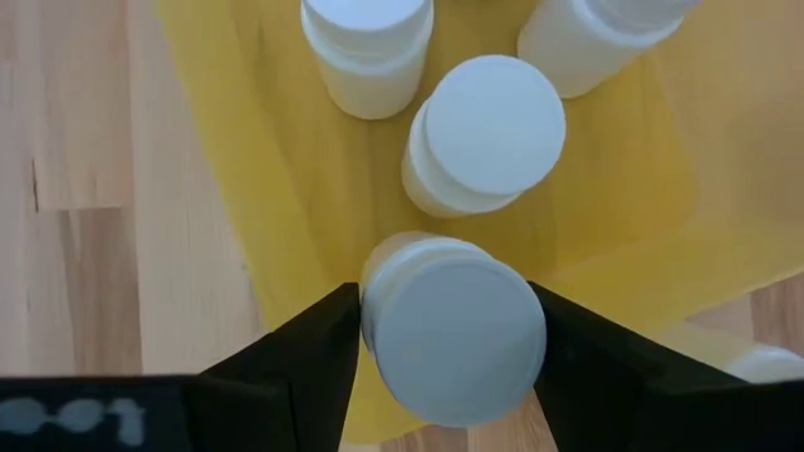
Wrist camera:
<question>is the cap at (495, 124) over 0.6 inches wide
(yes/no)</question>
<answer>yes</answer>
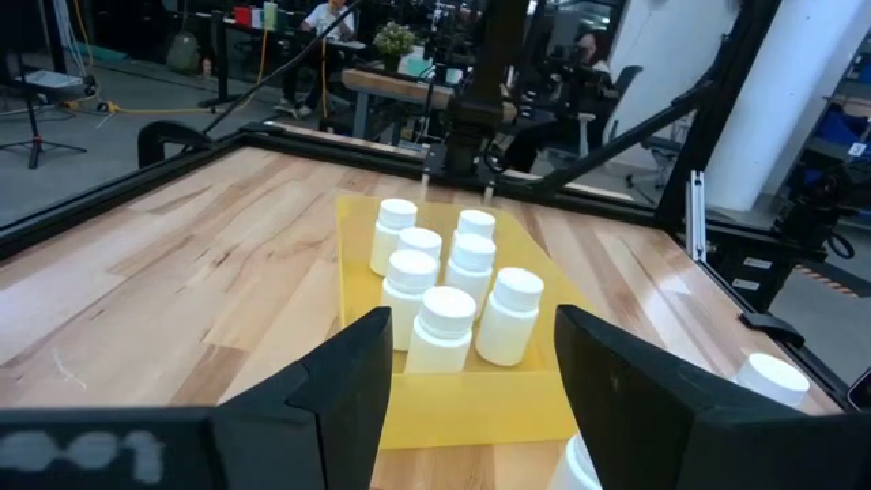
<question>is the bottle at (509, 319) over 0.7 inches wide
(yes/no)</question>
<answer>yes</answer>
